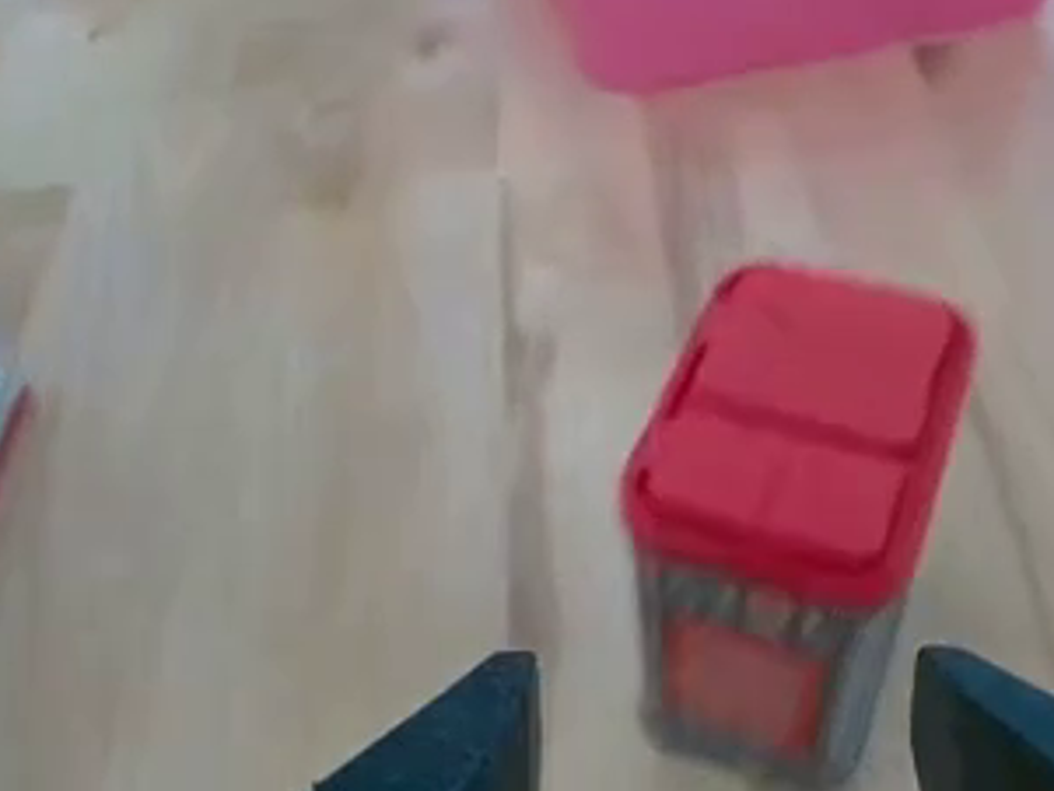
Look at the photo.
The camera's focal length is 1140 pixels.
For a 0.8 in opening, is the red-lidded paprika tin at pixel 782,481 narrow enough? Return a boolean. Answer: false
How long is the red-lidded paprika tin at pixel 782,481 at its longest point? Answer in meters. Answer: Roughly 0.092 m at its longest.
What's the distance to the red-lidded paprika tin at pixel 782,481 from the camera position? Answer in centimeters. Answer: The red-lidded paprika tin at pixel 782,481 sits about 17.1 cm away.
